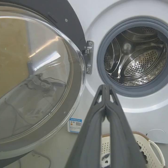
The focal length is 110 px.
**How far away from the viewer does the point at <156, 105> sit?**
Its depth is about 49.7 centimeters.

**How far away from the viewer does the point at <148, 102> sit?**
Its depth is about 50.3 centimeters.

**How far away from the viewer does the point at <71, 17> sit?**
Its depth is about 32.3 centimeters.

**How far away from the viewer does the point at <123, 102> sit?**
Its depth is about 53.6 centimeters.

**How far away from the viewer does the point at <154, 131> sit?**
Its depth is about 56.0 centimeters.

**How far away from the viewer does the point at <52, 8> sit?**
Its depth is about 27.9 centimeters.

